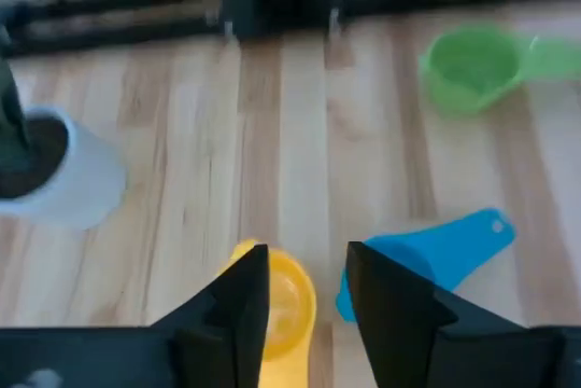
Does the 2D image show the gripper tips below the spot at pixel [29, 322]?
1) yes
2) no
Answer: 2
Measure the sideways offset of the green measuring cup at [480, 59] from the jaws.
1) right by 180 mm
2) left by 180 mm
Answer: 1
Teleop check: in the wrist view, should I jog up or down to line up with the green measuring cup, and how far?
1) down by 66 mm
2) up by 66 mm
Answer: 2
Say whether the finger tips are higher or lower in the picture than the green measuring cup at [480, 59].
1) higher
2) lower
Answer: 2
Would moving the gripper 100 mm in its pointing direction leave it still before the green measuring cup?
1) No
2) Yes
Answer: 2
